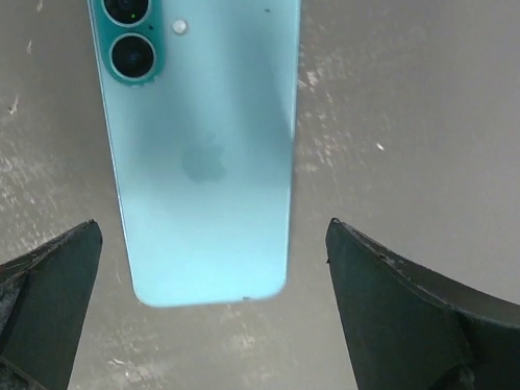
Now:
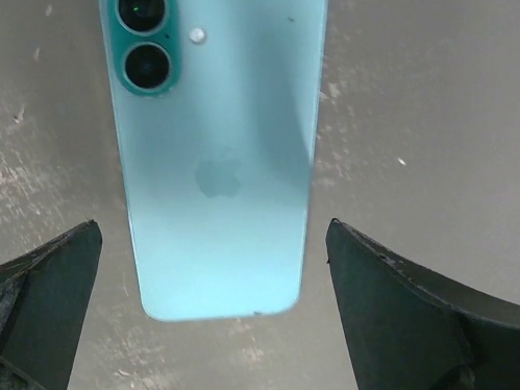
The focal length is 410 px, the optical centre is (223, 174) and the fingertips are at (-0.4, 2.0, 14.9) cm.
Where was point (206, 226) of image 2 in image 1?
[194, 211]
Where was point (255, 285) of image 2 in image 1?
[243, 270]
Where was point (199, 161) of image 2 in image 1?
[185, 147]
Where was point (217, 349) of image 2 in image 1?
[209, 336]
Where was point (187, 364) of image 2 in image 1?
[180, 352]
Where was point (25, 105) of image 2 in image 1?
[19, 97]
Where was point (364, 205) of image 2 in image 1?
[345, 190]
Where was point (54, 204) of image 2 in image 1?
[48, 193]
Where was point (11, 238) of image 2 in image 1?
[7, 226]
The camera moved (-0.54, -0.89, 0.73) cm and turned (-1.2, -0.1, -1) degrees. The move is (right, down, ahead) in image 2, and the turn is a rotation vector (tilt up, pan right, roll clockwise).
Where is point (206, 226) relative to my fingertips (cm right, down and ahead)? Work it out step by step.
In image 1: (194, 211)
Lens distortion: small
Corrected for the turn = (194, 211) rotated by (1.2, 0.1, 1) degrees = (194, 202)
Parallax in y = 202 - 226 = -24 px
Pixels from centre = 202 - 174 = 28 px
Depth = (focal length * move down - pixels from centre * move ahead) / parallax = (410 * (-0.89) - 28 * 0.73) / (-24) = (-364.9 - 20.44) / (-24) = -385.34 / (-24) = 16.1 cm
Right of the camera = (x - centre x) * depth / focal length = (206 - 223) * 16.1 / 410 = -0.7 cm
Down from the camera = (y - centre y) * depth / focal length = (226 - 174) * 16.1 / 410 = 2.0 cm
Offset = (right, down, depth) - fingertips = (-0.7, 2.0, 16.1) - (-0.4, 2.0, 14.9) = (-0.3, 0.0, 1.2) cm
Between the fingers? maybe
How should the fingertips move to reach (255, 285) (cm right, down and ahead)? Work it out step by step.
In image 1: (243, 270)
Lens distortion: small
Corrected for the turn = (243, 270) rotated by (1.2, 0.1, 1) degrees = (242, 261)
Parallax in y = 261 - 285 = -24 px
Pixels from centre = 261 - 174 = 87 px
Depth = (focal length * move down - pixels from centre * move ahead) / parallax = (410 * (-0.89) - 87 * 0.73) / (-24) = (-364.9 - 63.51) / (-24) = -428.41 / (-24) = 17.9 cm
Right of the camera = (x - centre x) * depth / focal length = (255 - 223) * 17.9 / 410 = 1.4 cm
Down from the camera = (y - centre y) * depth / focal length = (285 - 174) * 17.9 / 410 = 4.8 cm
Offset = (right, down, depth) - fingertips = (1.4, 4.8, 17.9) - (-0.4, 2.0, 14.9) = (1.8, 2.8, 3.0) cm
Between the fingers? no
